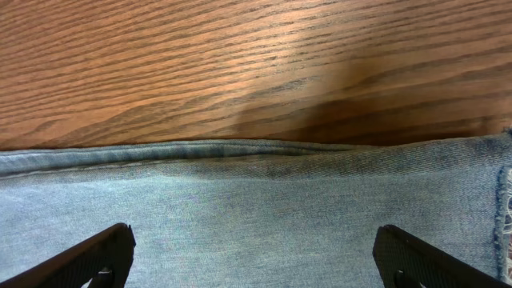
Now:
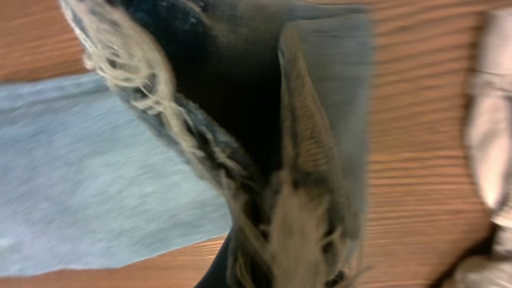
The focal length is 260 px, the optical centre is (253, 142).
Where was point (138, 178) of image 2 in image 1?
hidden
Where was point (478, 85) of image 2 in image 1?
out of view
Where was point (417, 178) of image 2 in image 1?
out of view
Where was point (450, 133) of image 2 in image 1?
out of view
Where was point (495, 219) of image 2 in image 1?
out of view
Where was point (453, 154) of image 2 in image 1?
out of view
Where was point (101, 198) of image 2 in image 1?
hidden
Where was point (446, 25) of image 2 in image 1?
out of view
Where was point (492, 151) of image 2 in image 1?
out of view
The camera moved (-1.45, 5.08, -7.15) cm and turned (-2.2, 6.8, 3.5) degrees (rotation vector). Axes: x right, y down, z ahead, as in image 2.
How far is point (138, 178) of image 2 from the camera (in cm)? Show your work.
In image 1: hidden, so can't triangulate
Depth by eye: about 27.6 cm
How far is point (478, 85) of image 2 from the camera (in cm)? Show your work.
In image 1: out of view, so can't triangulate
Depth by eye: about 21.0 cm
